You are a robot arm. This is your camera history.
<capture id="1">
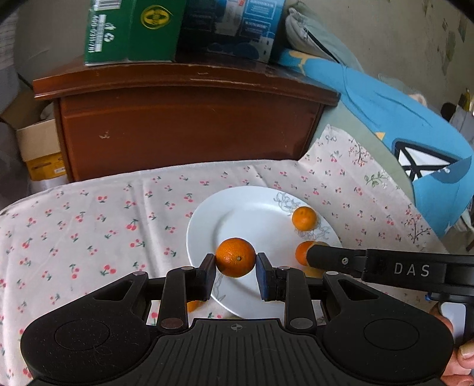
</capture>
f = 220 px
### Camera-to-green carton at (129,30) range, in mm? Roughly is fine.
166

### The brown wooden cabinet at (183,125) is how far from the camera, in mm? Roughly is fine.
298

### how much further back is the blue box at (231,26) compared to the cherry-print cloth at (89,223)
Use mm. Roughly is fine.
155

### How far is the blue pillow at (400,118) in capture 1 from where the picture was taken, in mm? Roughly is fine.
261

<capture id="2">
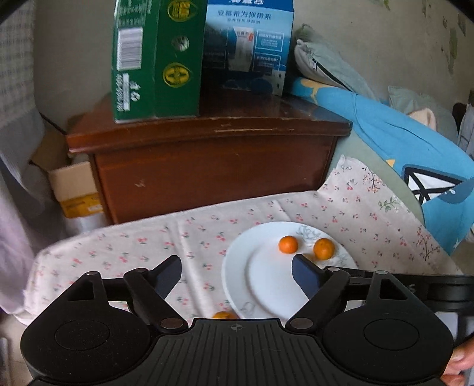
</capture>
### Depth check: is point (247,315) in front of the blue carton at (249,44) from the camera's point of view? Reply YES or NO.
YES

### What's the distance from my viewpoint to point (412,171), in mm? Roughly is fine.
279

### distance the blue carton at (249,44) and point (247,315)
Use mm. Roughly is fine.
543

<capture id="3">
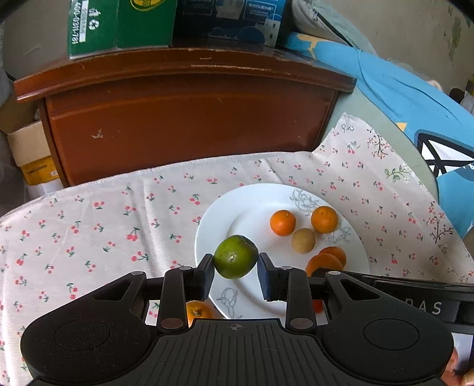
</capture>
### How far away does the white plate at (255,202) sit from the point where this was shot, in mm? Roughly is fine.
274

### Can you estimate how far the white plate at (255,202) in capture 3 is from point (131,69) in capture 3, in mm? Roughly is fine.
211

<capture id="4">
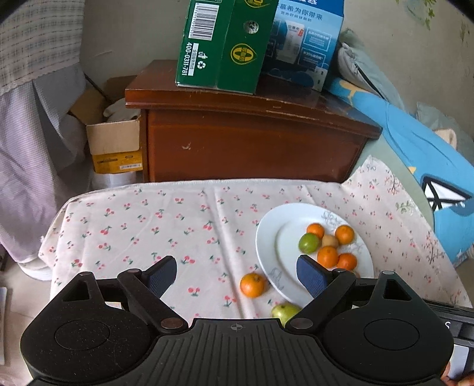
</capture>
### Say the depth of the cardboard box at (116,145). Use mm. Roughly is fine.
418

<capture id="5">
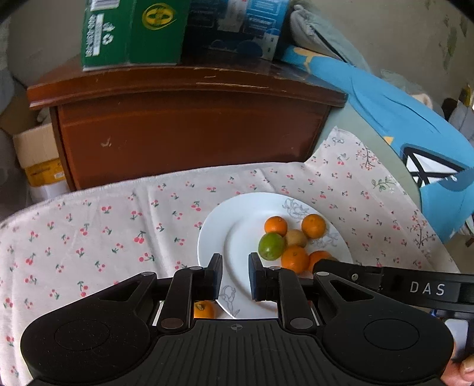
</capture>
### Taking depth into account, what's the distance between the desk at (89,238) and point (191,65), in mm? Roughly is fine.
235

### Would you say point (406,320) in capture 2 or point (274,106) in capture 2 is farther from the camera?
point (274,106) in capture 2

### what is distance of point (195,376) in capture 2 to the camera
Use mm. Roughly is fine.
38

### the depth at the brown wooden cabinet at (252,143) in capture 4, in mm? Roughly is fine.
365

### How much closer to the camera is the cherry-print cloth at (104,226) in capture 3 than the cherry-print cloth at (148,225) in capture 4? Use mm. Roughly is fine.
82

